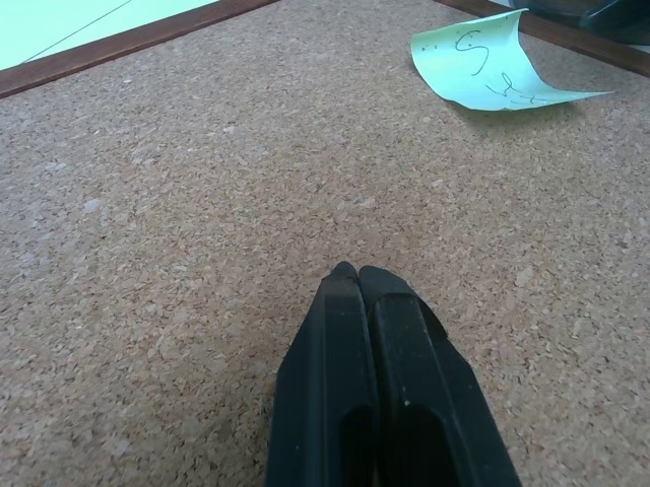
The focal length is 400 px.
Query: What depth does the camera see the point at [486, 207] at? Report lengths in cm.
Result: About 13 cm
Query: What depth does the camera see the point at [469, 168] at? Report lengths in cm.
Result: About 14 cm
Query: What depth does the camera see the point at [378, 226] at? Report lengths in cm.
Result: About 12 cm
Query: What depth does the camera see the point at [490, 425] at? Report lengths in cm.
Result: About 6 cm
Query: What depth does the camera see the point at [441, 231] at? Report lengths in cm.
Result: About 12 cm
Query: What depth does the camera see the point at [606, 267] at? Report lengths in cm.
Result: About 11 cm
